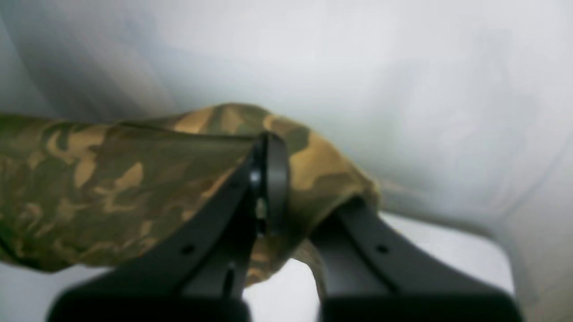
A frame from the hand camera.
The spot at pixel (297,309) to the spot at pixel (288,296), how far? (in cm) 2.7
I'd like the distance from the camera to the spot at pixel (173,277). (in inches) 1.9
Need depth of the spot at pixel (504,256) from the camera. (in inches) 18.5
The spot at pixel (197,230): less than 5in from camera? Yes.
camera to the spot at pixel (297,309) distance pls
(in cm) 43.7
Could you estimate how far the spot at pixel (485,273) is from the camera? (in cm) 45.0
